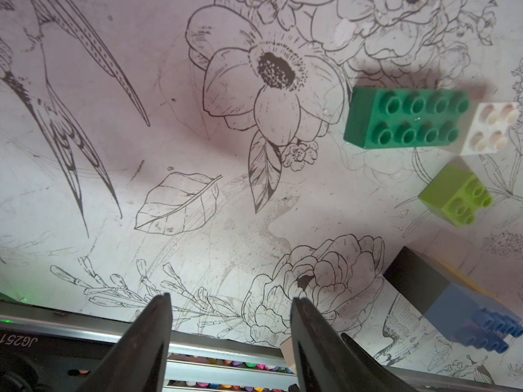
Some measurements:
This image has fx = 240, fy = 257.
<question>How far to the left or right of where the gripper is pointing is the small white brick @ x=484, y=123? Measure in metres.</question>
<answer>0.157 m right</answer>
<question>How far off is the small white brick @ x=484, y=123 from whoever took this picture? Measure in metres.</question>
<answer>0.149 m</answer>
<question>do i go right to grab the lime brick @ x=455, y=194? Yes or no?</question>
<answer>Yes</answer>
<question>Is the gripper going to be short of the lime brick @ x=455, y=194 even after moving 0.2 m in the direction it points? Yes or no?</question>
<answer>No</answer>
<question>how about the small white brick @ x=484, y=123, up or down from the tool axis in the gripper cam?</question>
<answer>Up</answer>
